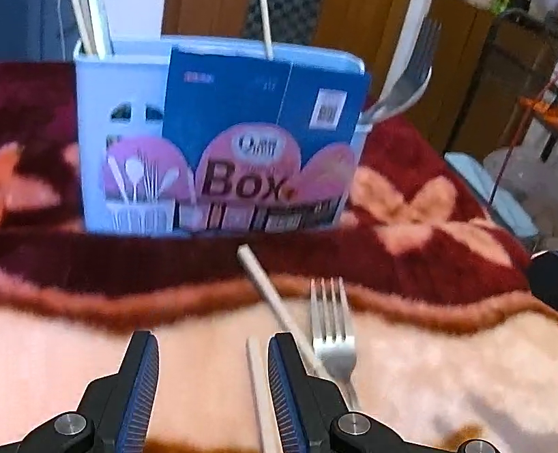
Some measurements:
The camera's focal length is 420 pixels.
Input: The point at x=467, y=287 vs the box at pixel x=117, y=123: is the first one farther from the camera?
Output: yes
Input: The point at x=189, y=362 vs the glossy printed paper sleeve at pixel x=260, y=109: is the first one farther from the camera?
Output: no
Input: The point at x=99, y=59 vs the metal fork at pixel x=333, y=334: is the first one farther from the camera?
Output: no
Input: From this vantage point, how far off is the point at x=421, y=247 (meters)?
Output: Roughly 0.317m.
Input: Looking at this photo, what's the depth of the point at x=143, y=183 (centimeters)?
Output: It's 23.4cm away.
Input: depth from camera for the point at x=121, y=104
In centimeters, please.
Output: It's about 20.7cm away.
